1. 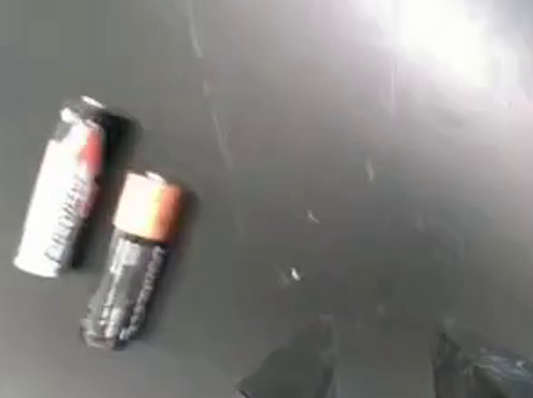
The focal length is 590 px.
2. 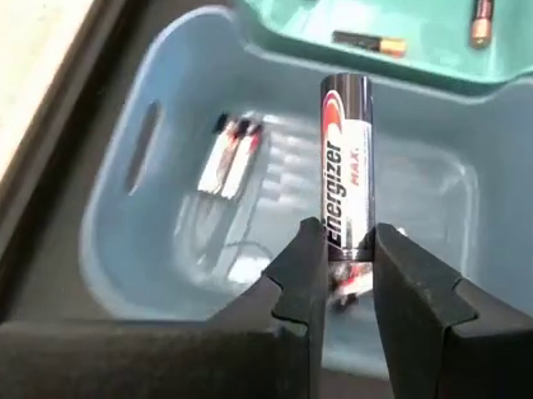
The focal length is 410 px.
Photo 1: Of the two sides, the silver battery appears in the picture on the left.
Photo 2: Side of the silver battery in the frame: right.
